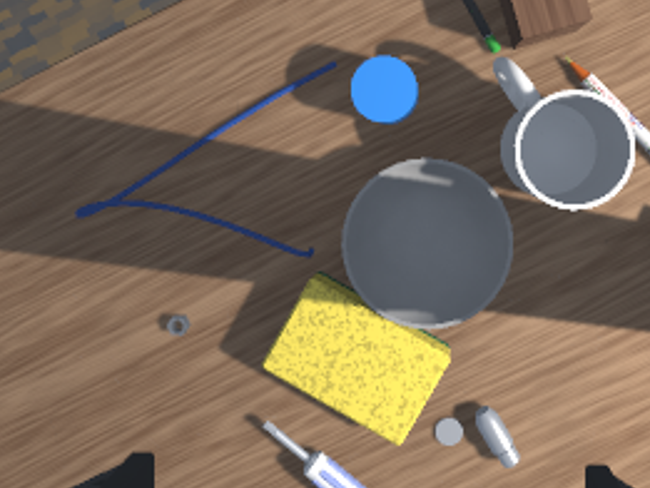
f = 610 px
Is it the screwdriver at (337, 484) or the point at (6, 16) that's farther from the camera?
point at (6, 16)
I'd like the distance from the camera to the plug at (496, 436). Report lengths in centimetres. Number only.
42.7
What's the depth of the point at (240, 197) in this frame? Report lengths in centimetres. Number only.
44.9
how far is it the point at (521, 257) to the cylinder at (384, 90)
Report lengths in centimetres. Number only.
15.3
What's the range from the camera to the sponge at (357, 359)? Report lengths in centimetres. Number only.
42.5
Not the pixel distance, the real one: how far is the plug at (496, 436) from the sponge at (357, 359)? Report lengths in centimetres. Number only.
11.1
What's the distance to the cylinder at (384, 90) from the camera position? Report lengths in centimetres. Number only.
38.3
